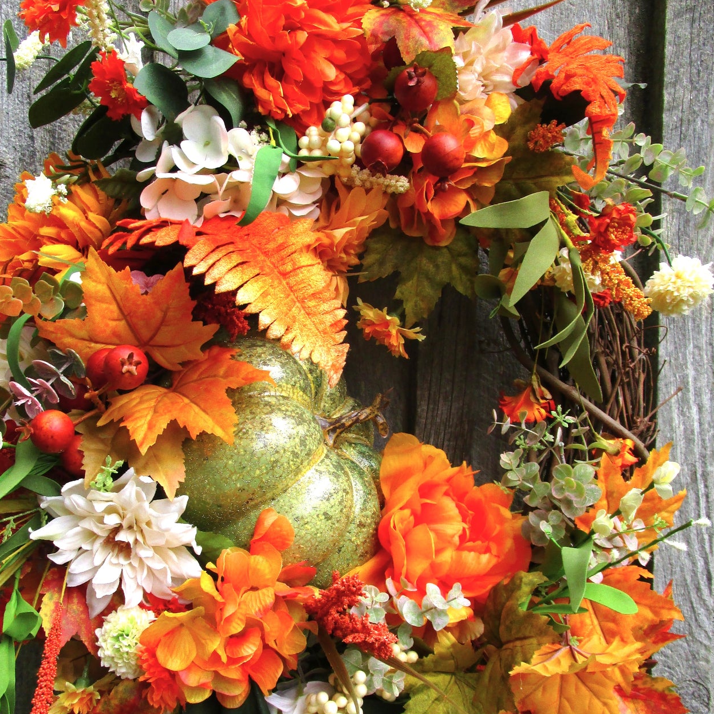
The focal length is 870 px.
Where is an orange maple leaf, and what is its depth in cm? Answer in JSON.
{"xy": [131, 317], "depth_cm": 49.7}
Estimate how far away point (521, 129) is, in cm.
56.5
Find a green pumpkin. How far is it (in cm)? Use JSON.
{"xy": [289, 466], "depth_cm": 51.4}
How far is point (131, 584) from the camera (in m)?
0.50
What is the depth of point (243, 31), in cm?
51.6
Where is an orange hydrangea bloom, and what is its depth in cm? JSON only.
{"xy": [229, 626], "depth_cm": 48.2}
